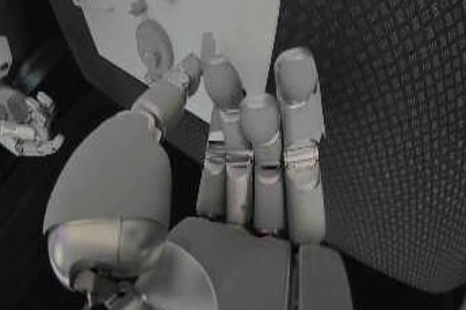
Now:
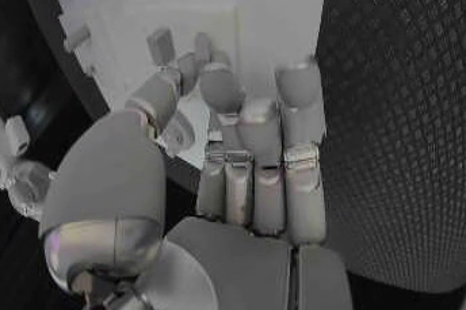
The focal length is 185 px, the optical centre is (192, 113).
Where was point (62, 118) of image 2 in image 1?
[55, 77]
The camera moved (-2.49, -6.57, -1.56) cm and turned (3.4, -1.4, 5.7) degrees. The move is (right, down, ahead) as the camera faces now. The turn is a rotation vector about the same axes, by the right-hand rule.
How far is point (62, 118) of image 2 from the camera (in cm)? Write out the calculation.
Same point in image 1: (55, 77)
Lens distortion: too large to triangulate
Estimated depth ≈ 107.1 cm
